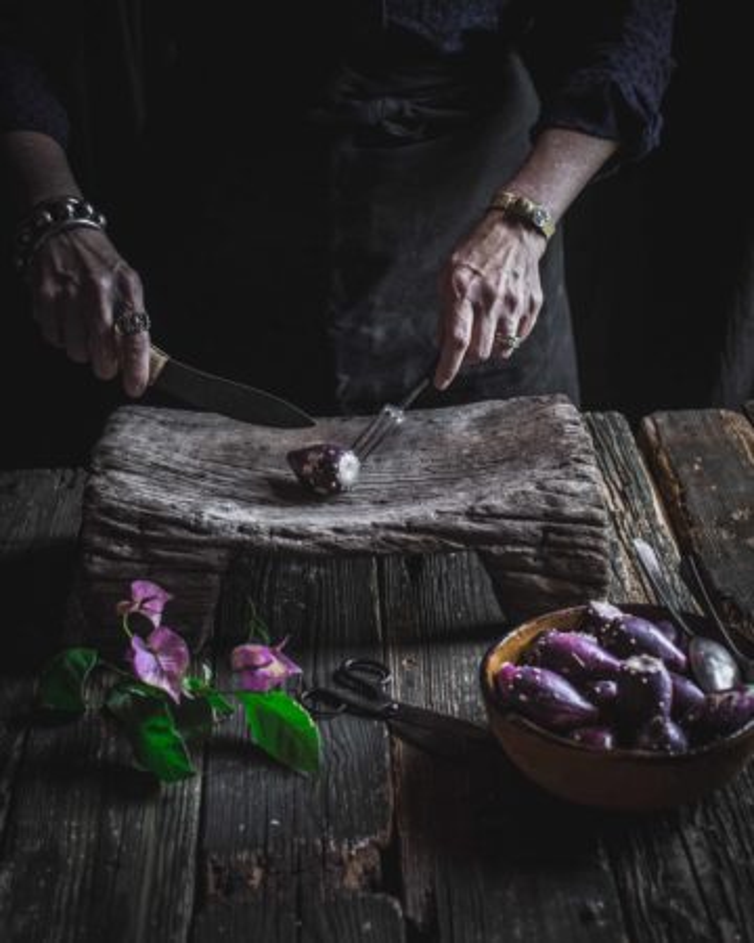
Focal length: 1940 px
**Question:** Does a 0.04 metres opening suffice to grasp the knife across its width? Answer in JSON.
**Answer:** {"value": true}

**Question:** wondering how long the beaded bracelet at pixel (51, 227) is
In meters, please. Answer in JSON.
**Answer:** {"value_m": 0.07}

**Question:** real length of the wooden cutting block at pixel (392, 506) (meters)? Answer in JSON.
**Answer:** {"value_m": 0.36}

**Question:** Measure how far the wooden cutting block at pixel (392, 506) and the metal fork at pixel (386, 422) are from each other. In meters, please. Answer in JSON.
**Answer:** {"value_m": 0.13}

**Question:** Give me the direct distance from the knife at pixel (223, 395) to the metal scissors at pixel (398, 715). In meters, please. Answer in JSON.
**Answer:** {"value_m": 0.29}

